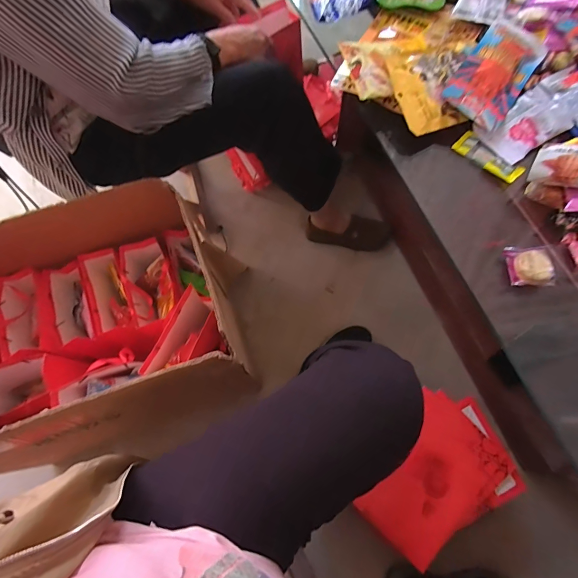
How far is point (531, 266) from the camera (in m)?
0.427
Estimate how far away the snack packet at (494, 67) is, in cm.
52.5
